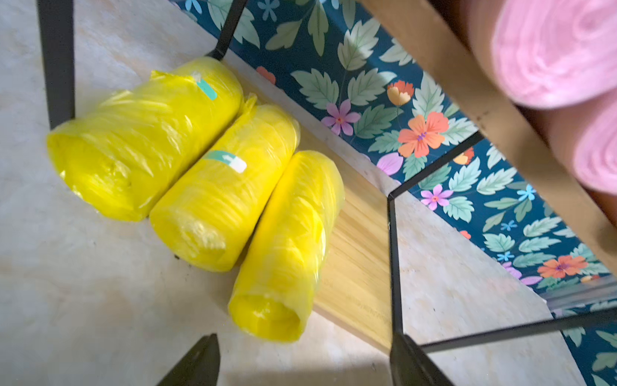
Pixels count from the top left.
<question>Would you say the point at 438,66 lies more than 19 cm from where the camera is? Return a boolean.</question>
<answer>false</answer>
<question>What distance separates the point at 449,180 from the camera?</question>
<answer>Its depth is about 47.5 cm.</answer>
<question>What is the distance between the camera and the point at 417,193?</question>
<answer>It's 50.3 cm away.</answer>
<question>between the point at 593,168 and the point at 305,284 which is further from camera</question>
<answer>I'd go with the point at 305,284.</answer>
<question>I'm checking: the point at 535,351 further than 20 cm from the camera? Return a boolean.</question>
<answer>true</answer>
